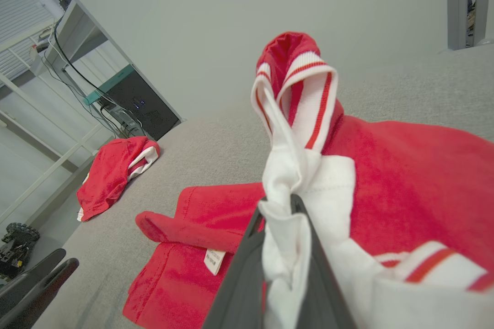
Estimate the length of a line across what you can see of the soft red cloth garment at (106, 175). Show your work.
Physical span ≈ 17.5 cm
Endpoints: (79, 204), (145, 136)
Apparent span = √((145 - 79)² + (204 - 136)²) = 95 px
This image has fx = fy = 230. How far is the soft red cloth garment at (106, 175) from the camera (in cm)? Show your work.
Depth = focal length × physical span / apparent span = 230 × 17.5 / 95 = 42.4 cm
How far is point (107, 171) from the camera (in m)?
0.41
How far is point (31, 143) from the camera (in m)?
2.13
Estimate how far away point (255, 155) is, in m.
0.26
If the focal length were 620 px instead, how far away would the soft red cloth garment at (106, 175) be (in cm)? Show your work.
Depth = focal length × physical span / apparent span = 620 × 17.5 / 95 = 114.2 cm
